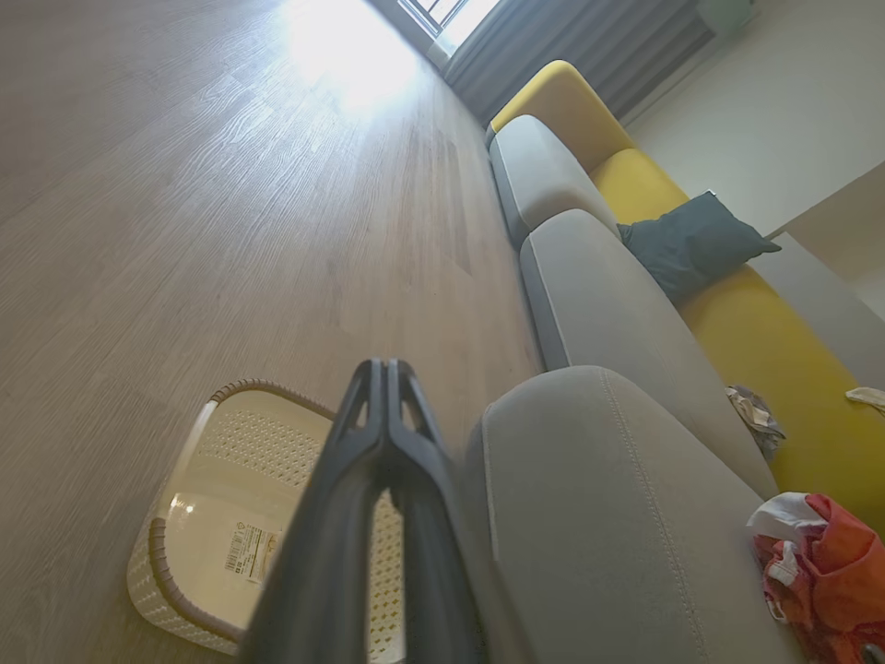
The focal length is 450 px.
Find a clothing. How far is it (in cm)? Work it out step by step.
Location: (839, 582)
Opposite edges: (779, 622), (882, 544)
Apparent size = √((882 - 779)² + (622 - 544)²) = 129 px
Real size ≈ 14.2 cm
Depth = focal length × real size / apparent size = 450 × 14.2 / 129 = 49.5 cm
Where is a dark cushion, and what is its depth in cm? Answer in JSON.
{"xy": [691, 244], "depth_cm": 164.4}
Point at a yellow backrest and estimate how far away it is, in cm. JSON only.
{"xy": [778, 369], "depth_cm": 130.8}
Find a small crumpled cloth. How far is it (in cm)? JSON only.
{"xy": [752, 414], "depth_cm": 114.1}
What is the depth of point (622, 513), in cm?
52.5
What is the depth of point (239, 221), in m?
0.81
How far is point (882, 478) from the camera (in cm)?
101.1
